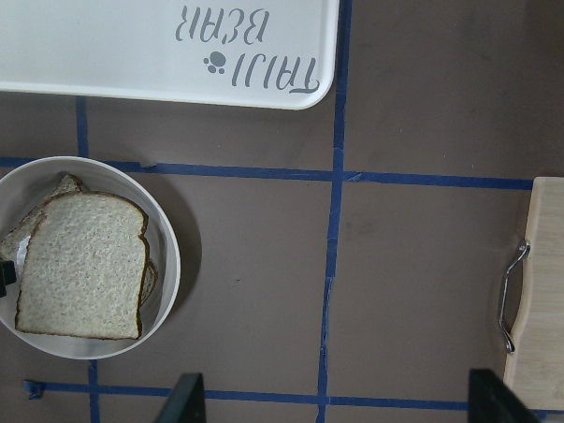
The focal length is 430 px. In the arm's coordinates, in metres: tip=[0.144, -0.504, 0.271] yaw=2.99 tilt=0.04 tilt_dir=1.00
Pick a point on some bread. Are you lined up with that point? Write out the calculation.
Bread: at (88, 253)
Where the gripper would land: (319, 247)
Error right in the picture ≈ -0.211 m
Error up in the picture ≈ 0.004 m
Picture right, in the arm's axes = (cos(yaw), sin(yaw)) = (cos(2.99), sin(2.99)) = (-0.989, 0.151)
Picture up, in the arm's axes = (-sin(yaw), cos(yaw)) = (-0.151, -0.989)
Move = error right * picture right + error up * picture up = -0.211 * (-0.989, 0.151) + 0.004 * (-0.151, -0.989) = (0.208, -0.036) m
Target = tip + move = (0.144, -0.504) + (0.208, -0.036) = (0.352, -0.540) m
Length of the move = sqrt(0.208^2 + (-0.036)^2) = 0.211 m
Lined up (within 0.02 m)? 0.211 >= 0.02, so no
